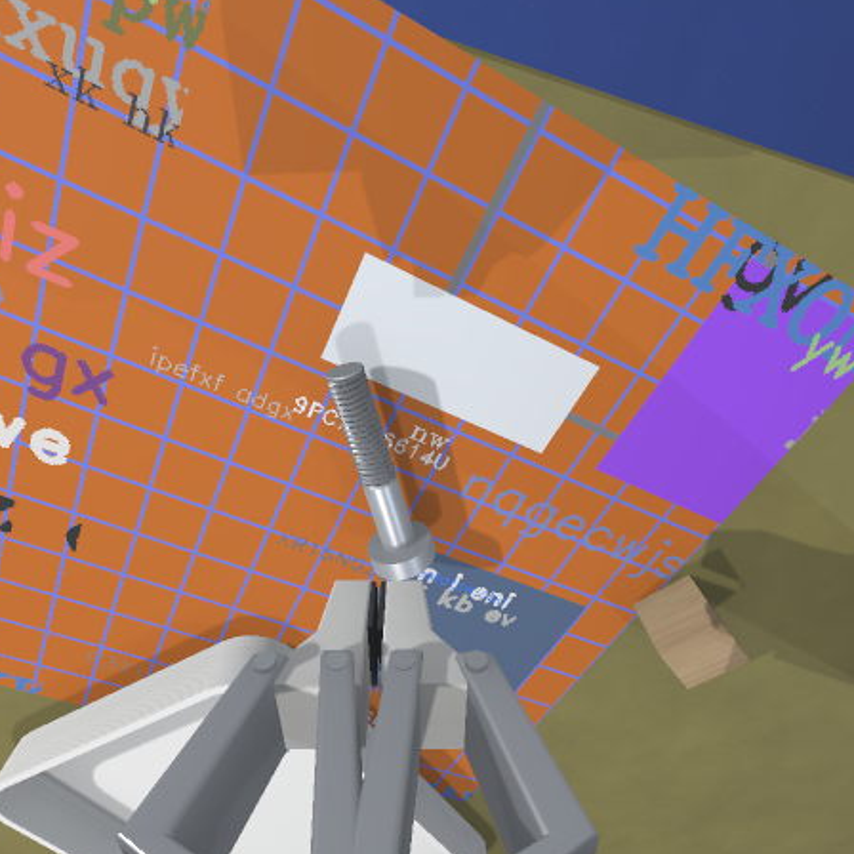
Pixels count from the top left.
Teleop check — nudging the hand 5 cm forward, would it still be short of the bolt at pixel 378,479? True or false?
True.

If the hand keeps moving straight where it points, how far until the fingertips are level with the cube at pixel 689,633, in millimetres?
Roughly 81 mm.

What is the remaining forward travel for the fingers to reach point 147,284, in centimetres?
Roughly 10.4 cm.

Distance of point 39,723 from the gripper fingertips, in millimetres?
Roughly 312 mm.

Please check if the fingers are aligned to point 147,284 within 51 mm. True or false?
False.

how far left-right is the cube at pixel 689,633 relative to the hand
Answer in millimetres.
142 mm to the right.

